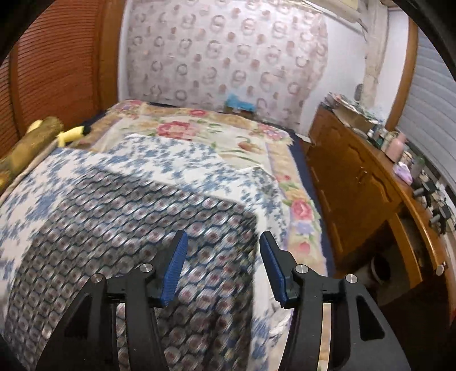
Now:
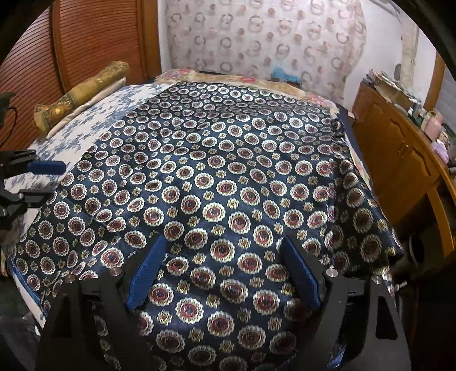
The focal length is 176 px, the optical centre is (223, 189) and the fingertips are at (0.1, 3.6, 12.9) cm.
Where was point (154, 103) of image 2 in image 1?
[71, 198]
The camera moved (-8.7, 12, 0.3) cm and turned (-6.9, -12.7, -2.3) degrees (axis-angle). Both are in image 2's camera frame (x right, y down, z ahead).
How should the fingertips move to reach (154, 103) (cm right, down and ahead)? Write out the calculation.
Match in image 1: (71, 198)
Lens distortion: too large to triangulate
Estimated depth ≈ 21.7 cm
Right of the camera ≈ -10.0 cm
Down from the camera ≈ -12.3 cm
Offset = (right, down, depth) - fingertips = (-10.0, -12.3, 21.7) - (0.1, 3.6, 12.9) = (-10.1, -15.9, 8.8) cm
Between the fingers? no
